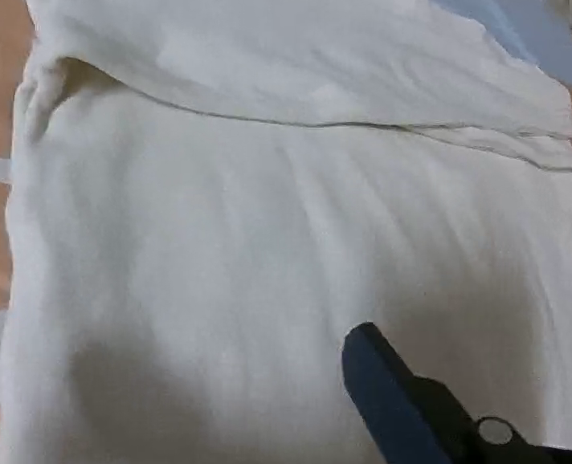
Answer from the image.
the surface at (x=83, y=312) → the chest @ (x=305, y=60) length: 202 mm
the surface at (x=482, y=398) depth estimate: 213 mm
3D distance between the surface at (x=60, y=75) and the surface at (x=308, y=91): 136 mm
